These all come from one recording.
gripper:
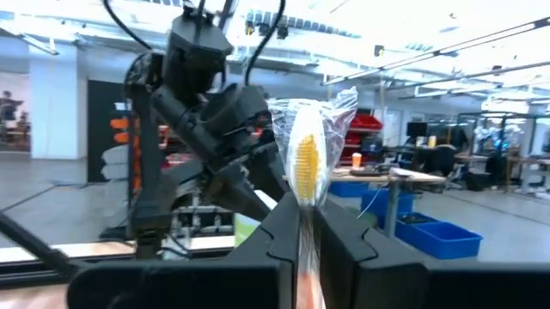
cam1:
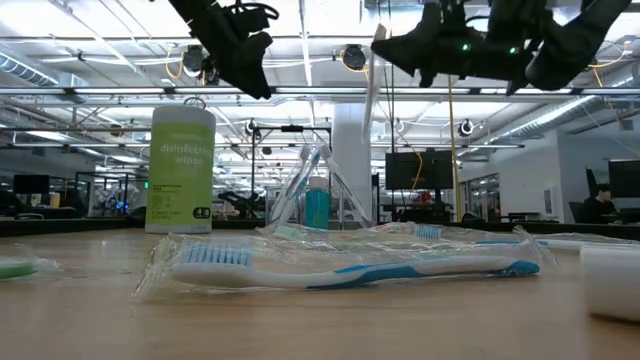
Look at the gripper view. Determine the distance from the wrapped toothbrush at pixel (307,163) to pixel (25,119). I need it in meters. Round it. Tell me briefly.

My estimate is 6.2 m.

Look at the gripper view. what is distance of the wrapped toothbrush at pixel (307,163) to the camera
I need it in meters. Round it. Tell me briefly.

The depth is 0.1 m.

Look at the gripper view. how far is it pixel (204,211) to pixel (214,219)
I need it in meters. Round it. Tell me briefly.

About 0.1 m, straight-line.

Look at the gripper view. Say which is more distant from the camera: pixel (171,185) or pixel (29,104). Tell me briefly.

Pixel (29,104) lies farther out.

